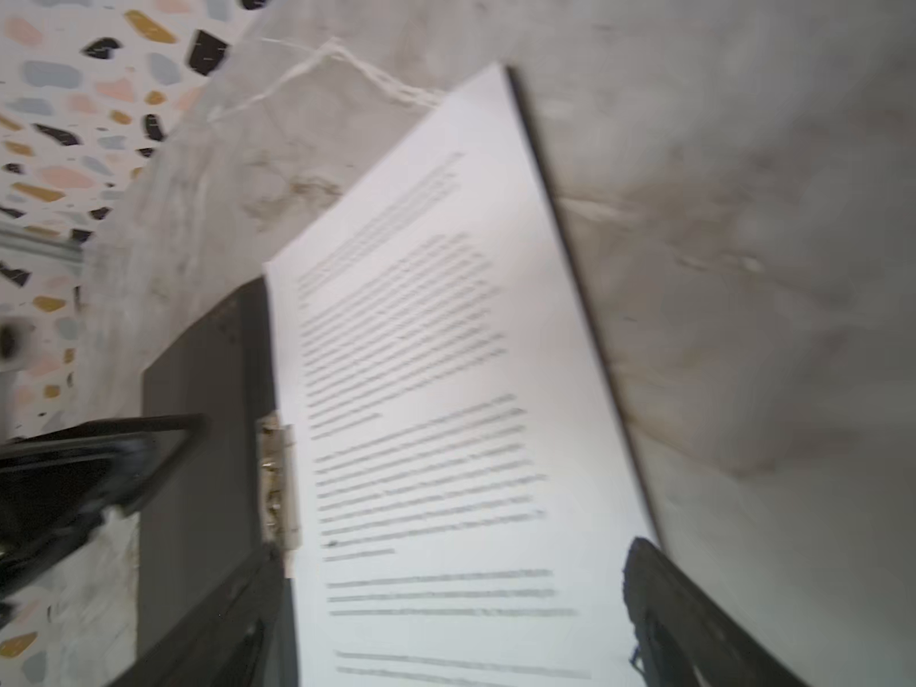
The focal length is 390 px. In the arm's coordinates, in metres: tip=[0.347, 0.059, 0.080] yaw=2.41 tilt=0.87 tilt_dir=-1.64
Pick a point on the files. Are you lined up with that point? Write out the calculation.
Files: pixel (436, 381)
Spot straight below the gripper: (556, 505)
Gap right in the picture ≈ -0.058 m
Gap up in the picture ≈ 0.048 m
Picture right, in the arm's axes = (cos(yaw), sin(yaw)) = (cos(2.41), sin(2.41)) = (-0.744, 0.668)
Picture up, in the arm's axes = (-sin(yaw), cos(yaw)) = (-0.668, -0.744)
Move = gap right * picture right + gap up * picture up = -0.058 * (-0.744, 0.668) + 0.048 * (-0.668, -0.744) = (0.011, -0.074) m
New position = tip + move = (0.347, 0.059) + (0.011, -0.074) = (0.358, -0.015) m
Distance to move = sqrt(0.011^2 + (-0.074)^2) = 0.075 m
Lined up (within 0.02 m)? 0.075 >= 0.02, so no
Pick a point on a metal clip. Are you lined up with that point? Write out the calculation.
Metal clip: pixel (279, 481)
Spot straight below the gripper: (556, 505)
Gap right in the picture ≈ -0.192 m
Gap up in the picture ≈ -0.007 m, ignoring height (the point only appears above the landing spot because of the viewpoint)
Picture right, in the arm's axes = (cos(yaw), sin(yaw)) = (cos(2.41), sin(2.41)) = (-0.744, 0.668)
Picture up, in the arm's axes = (-sin(yaw), cos(yaw)) = (-0.668, -0.744)
Move = gap right * picture right + gap up * picture up = -0.192 * (-0.744, 0.668) + (-0.007) * (-0.668, -0.744) = (0.148, -0.123) m
New position = tip + move = (0.347, 0.059) + (0.148, -0.123) = (0.495, -0.064) m
Distance to move = sqrt(0.148^2 + (-0.123)^2) = 0.192 m
Lined up (within 0.02 m)? 0.192 >= 0.02, so no
